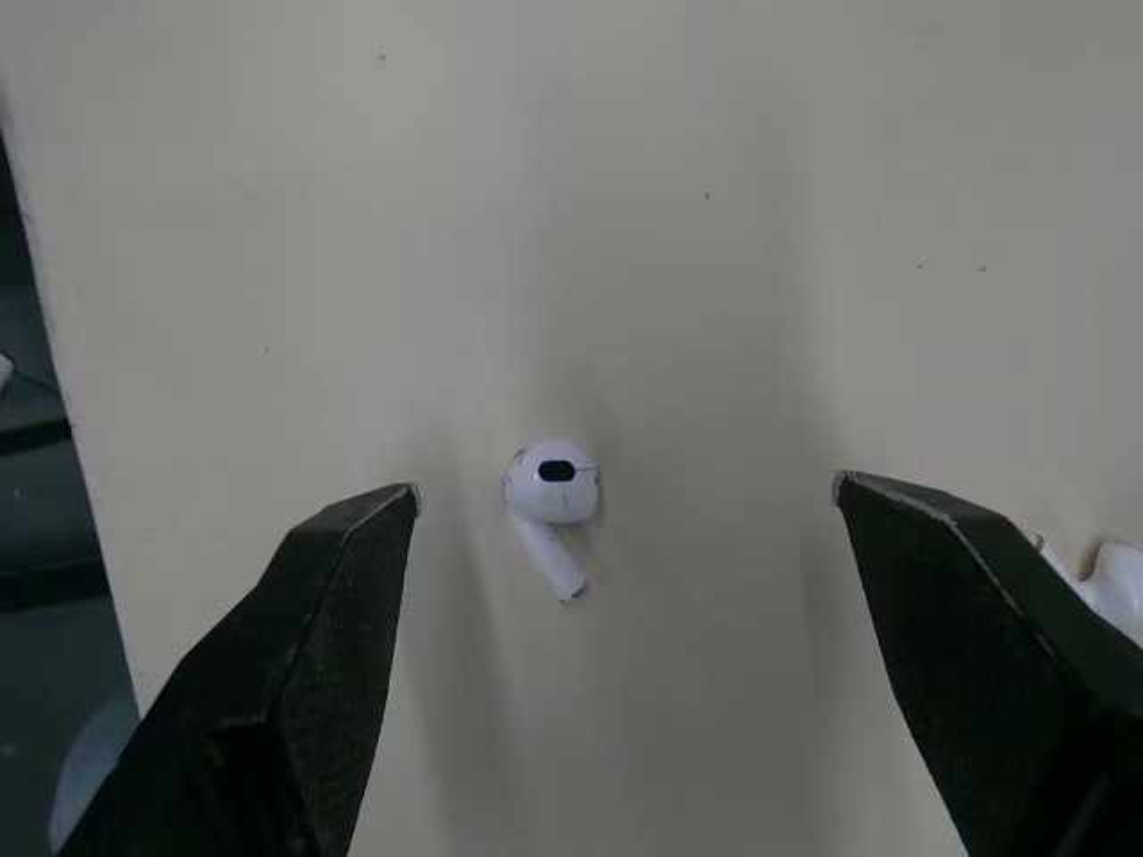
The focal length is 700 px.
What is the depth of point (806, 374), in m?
0.128
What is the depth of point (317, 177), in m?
0.115
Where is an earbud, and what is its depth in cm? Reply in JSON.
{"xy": [550, 490], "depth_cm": 12.4}
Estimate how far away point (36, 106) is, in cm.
11.1
